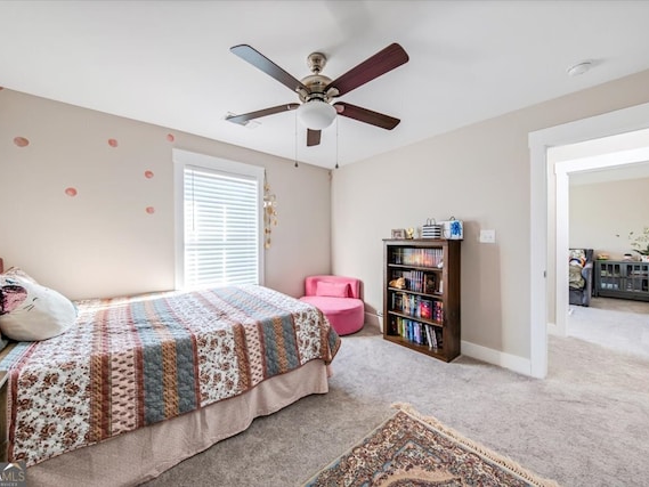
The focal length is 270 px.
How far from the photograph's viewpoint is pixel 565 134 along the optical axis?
2.22 m

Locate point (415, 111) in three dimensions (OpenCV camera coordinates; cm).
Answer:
(82, -120, 247)

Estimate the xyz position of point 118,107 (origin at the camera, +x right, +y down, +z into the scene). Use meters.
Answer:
(-1.85, -1.21, 2.36)

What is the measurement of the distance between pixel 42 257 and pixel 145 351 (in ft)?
5.61

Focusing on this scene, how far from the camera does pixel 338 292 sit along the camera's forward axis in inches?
151

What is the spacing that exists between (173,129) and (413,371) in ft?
11.2

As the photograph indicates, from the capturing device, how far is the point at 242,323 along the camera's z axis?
180 cm

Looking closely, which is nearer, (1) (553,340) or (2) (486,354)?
(2) (486,354)

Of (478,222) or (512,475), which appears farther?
(478,222)

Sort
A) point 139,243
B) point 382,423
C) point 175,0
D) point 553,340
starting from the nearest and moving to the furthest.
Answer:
point 175,0 → point 382,423 → point 139,243 → point 553,340

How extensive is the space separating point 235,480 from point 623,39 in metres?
3.26

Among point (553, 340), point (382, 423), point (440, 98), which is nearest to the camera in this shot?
point (382, 423)

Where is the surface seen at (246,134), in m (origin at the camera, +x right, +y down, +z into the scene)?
(-0.85, -1.19, 2.92)

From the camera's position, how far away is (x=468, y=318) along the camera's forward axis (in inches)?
113

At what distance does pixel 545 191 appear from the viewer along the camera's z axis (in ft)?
7.64

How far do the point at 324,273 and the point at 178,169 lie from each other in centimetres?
249

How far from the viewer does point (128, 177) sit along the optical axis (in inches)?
102

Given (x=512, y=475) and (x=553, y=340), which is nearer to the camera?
(x=512, y=475)

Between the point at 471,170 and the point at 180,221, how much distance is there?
10.2 ft

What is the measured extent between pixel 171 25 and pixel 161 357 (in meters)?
1.81

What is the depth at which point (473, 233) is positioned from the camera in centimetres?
278

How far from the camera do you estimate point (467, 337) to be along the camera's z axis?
113 inches

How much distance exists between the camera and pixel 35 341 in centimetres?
144
